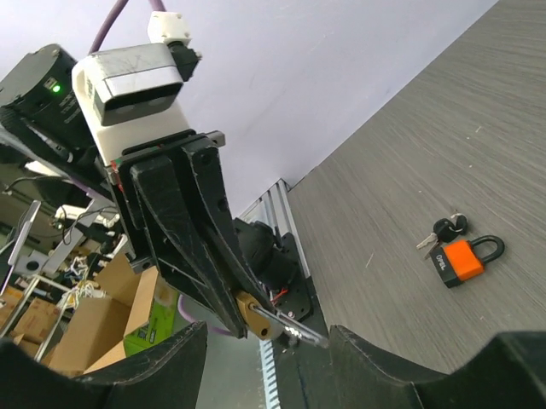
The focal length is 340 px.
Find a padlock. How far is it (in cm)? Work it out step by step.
Location: (457, 264)
Opposite edges: (438, 271), (500, 239)
Size in pixels = √((500 - 438)² + (271 - 239)²) = 70 px
Actual size ≈ 6.4 cm
Distance from the camera = focal length · actual size / size in pixels = 340 · 6.4 / 70 = 31.1 cm
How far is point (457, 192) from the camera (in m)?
0.368
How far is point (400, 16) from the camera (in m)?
0.526
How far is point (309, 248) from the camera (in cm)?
49.1
